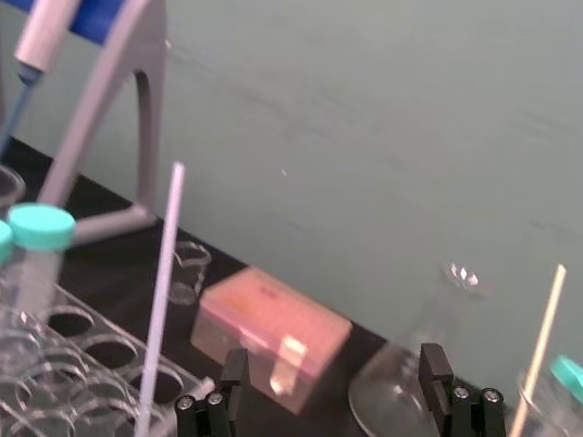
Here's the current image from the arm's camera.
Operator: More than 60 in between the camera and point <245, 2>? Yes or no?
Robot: No
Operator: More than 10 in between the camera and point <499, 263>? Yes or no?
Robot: Yes
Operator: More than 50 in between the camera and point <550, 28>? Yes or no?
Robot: No
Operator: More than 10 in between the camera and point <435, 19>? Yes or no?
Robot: Yes
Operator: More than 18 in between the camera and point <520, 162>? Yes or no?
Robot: Yes
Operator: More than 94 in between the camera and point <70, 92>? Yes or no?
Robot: No
